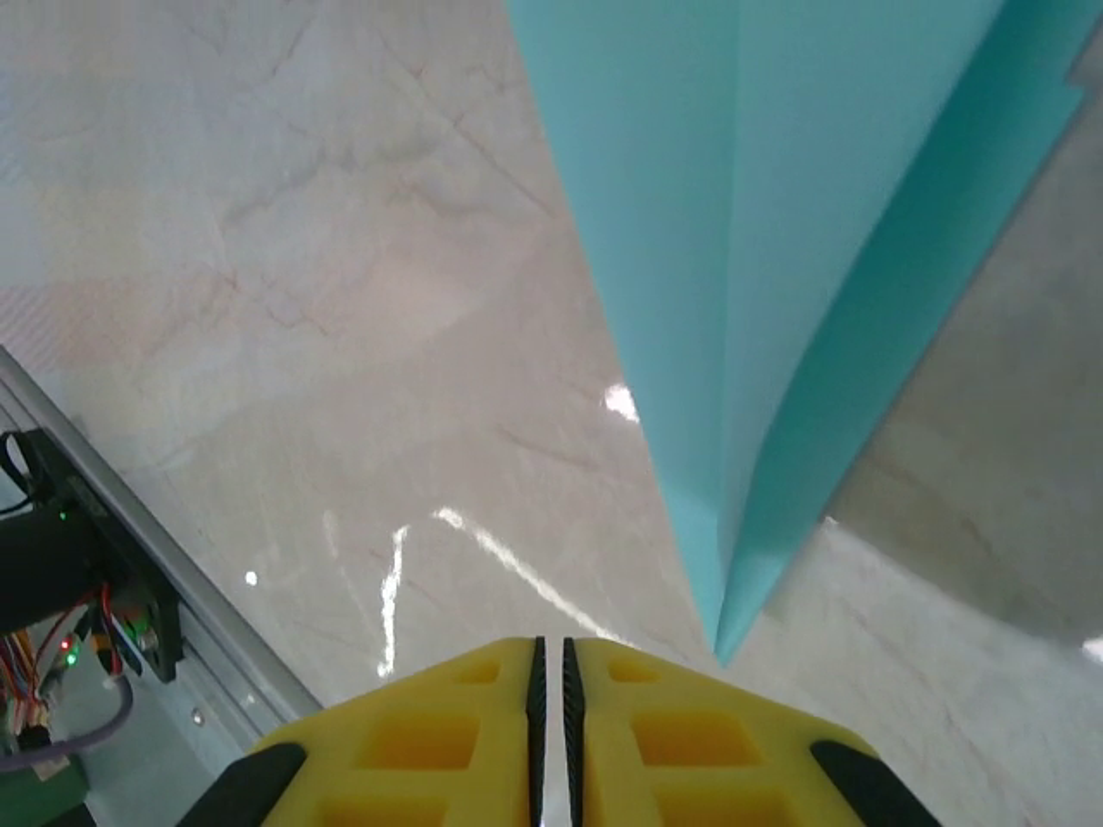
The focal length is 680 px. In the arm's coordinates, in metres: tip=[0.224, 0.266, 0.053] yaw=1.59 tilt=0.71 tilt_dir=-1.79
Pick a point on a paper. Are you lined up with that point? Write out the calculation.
Paper: at (724, 259)
Going straight down, the gripper lands at: (703, 551)
Offset right in the picture ≈ 0.001 m
Offset up in the picture ≈ 0.052 m
Picture right, in the arm's axes = (cos(yaw), sin(yaw)) = (cos(1.59), sin(1.59)) = (-0.019, 1.000)
Picture up, in the arm's axes = (-sin(yaw), cos(yaw)) = (-1.000, -0.019)
Move = offset right × picture right + offset up × picture up = 0.001 × (-0.019, 1.000) + 0.052 × (-1.000, -0.019) = (-0.052, 0.000) m
Target = tip + move = (0.224, 0.266) + (-0.052, 0.000) = (0.172, 0.266) m
Length of the move = √((-0.052)² + 0.000²) = 0.052 m
Lined up (within 0.02 m)? 0.052 ≥ 0.02, so no
